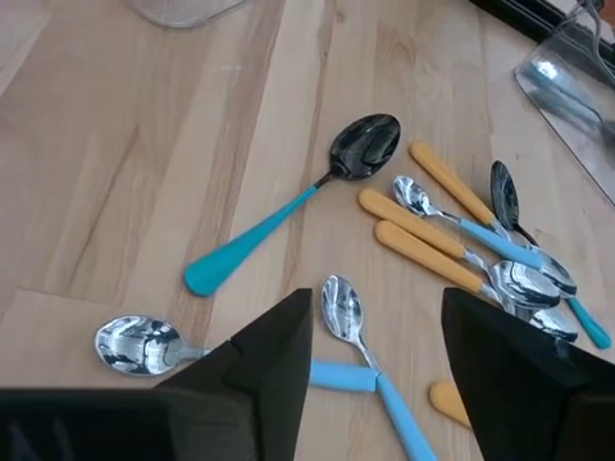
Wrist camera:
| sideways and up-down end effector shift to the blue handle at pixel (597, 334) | 230 mm to the right and 165 mm down |
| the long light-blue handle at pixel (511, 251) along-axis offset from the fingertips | 232 mm |
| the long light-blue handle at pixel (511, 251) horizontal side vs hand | right |
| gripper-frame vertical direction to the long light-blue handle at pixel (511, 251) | down |
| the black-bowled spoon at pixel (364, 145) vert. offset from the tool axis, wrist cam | 7 mm up |
